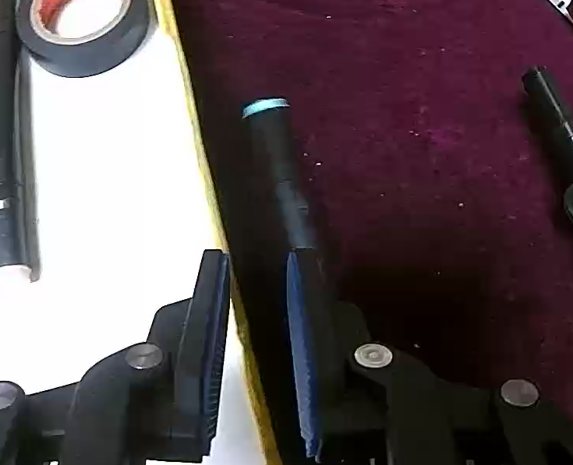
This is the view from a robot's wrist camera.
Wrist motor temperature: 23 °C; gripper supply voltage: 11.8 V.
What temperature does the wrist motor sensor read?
23 °C
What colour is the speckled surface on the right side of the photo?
dark purple or maroon
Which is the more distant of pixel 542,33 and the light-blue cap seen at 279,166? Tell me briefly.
It would be pixel 542,33.
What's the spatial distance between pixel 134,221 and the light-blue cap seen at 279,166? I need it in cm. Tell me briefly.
roughly 5.7 centimetres
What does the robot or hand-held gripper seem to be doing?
reaching for a dark, pen-like object
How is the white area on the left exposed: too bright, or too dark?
too bright, washed out
